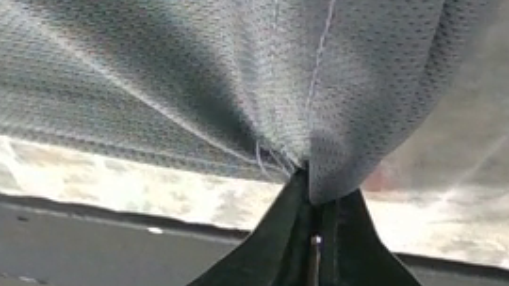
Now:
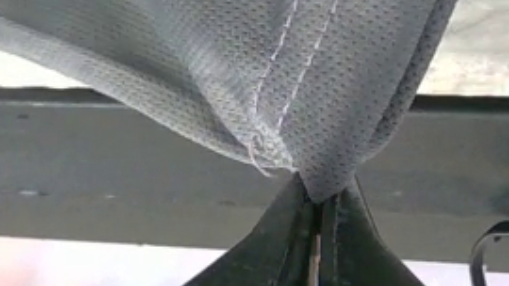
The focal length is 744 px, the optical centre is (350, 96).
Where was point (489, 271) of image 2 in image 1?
out of view
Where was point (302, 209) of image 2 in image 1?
on the gripper
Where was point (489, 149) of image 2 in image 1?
out of view
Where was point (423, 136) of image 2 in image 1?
out of view
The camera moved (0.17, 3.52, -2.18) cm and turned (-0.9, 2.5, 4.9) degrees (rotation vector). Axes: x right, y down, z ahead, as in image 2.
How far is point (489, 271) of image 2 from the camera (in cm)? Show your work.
In image 1: out of view, so can't triangulate
Depth by eye ≈ 30.9 cm
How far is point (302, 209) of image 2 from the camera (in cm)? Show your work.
In image 1: it moves with the camera, so can't triangulate
Depth by eye ≈ 12.1 cm
